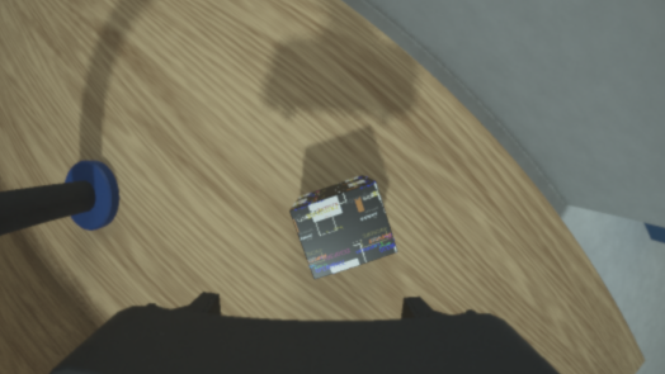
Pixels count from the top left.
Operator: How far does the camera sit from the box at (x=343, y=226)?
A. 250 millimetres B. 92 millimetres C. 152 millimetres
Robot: A. 250 millimetres
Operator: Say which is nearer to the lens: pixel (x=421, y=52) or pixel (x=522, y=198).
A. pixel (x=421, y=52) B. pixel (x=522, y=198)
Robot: B. pixel (x=522, y=198)
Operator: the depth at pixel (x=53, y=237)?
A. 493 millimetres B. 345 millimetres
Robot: B. 345 millimetres
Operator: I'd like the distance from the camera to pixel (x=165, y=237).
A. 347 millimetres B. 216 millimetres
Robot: A. 347 millimetres
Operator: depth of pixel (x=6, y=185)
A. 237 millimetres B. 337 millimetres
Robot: B. 337 millimetres
